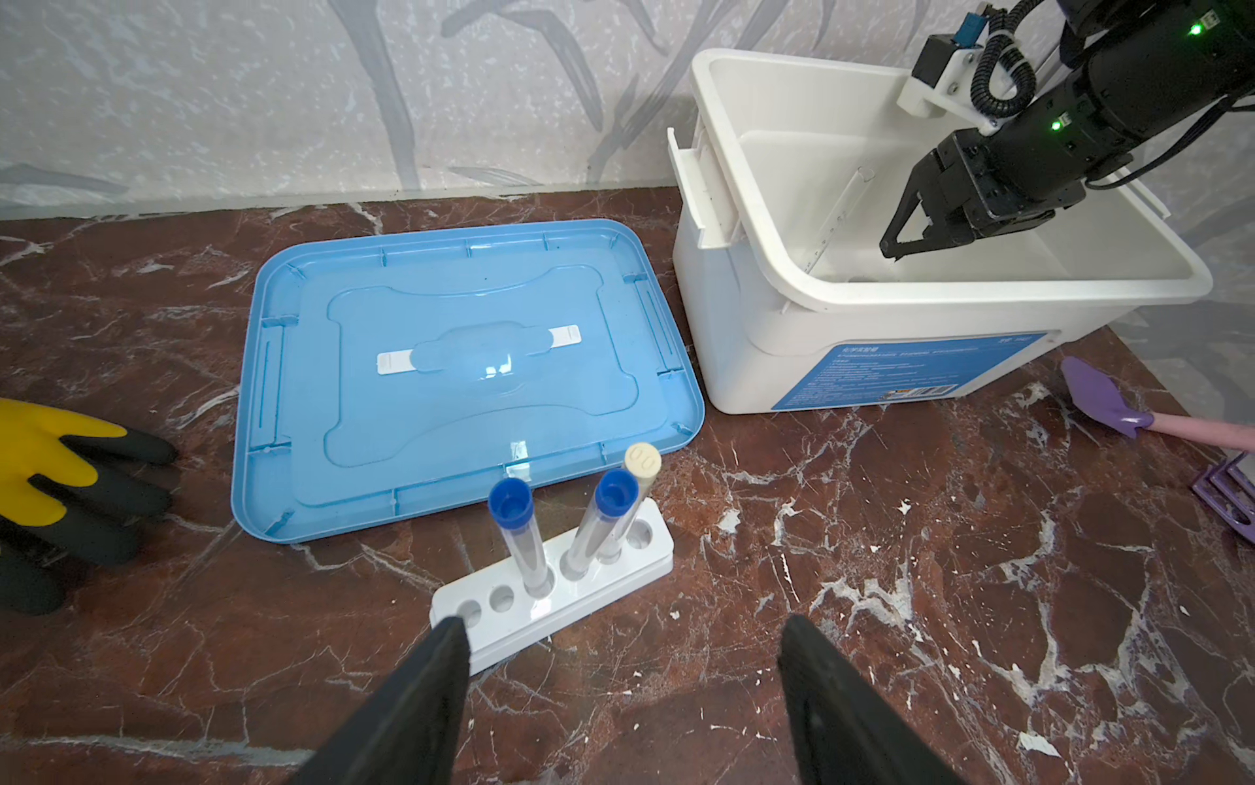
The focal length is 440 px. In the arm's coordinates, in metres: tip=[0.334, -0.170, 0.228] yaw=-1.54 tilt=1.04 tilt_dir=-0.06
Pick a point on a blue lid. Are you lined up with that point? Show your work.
Blue lid: at (455, 361)
Spot straight below the gripper: (567, 678)
Error right in the image ≈ -0.107 m
Error up in the image ≈ 0.209 m
Image right, in the arm's axes = (cos(yaw), sin(yaw)) = (cos(-1.54), sin(-1.54)) = (0.031, -1.000)
Image up, in the arm's axes = (-sin(yaw), cos(yaw)) = (1.000, 0.031)
Move = error right * image right + error up * image up = -0.107 * (0.031, -1.000) + 0.209 * (1.000, 0.031) = (0.206, 0.113) m
New position = tip + move = (0.334, -0.170) + (0.206, 0.113) = (0.540, -0.057) m
Length of the move = sqrt(0.206^2 + 0.113^2) = 0.235 m
Lined up (within 0.02 m)? 0.235 >= 0.02, so no
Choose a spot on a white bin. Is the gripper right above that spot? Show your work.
White bin: at (869, 328)
Spot straight below the gripper: (567, 678)
Error right in the image ≈ 0.169 m
Error up in the image ≈ 0.169 m
Image right, in the arm's axes = (cos(yaw), sin(yaw)) = (cos(-1.54), sin(-1.54)) = (0.031, -1.000)
Image up, in the arm's axes = (-sin(yaw), cos(yaw)) = (1.000, 0.031)
Move = error right * image right + error up * image up = 0.169 * (0.031, -1.000) + 0.169 * (1.000, 0.031) = (0.174, -0.164) m
New position = tip + move = (0.334, -0.170) + (0.174, -0.164) = (0.508, -0.334) m
Length of the move = sqrt(0.174^2 + (-0.164)^2) = 0.239 m
Lined up (within 0.02 m)? 0.239 >= 0.02, so no
